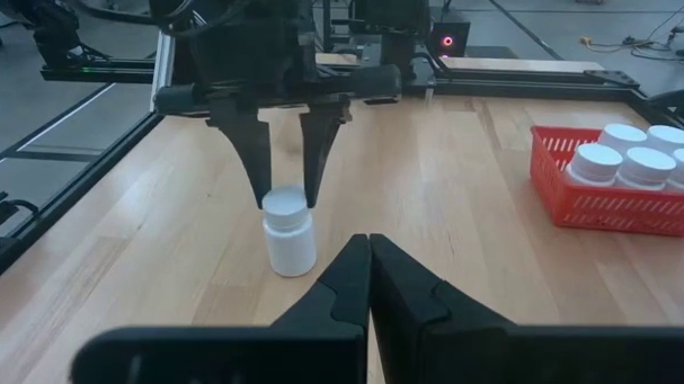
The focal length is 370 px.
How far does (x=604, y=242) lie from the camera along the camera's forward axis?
0.35m

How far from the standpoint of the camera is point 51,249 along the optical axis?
336 millimetres

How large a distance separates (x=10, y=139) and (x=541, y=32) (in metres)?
4.42

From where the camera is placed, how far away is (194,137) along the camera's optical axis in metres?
0.50

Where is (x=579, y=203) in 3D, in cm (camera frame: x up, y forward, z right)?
(-1.0, 33.4, 21.5)

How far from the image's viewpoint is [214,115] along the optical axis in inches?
10.62

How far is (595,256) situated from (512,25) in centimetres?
422.7

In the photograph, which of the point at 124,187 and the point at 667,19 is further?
the point at 667,19

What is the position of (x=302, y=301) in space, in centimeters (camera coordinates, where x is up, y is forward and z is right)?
(-1.9, 6.5, -0.7)

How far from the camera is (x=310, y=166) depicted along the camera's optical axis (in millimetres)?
276

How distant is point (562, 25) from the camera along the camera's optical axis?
378.2cm

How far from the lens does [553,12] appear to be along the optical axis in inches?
160.93

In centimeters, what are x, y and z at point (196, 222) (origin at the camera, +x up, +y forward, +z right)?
(-3.1, 36.7, -14.7)

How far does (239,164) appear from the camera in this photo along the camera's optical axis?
17.69 inches

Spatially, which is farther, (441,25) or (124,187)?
(441,25)

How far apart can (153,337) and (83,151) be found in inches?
101.90

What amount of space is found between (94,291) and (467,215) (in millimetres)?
348

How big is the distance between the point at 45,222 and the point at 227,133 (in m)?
0.24

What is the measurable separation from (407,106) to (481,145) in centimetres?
14.6

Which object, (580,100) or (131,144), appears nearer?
(131,144)

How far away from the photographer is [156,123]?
0.54 meters

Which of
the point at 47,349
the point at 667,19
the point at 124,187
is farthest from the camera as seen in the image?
the point at 667,19

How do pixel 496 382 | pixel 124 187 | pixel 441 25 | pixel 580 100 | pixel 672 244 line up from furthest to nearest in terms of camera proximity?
pixel 441 25, pixel 580 100, pixel 124 187, pixel 672 244, pixel 496 382
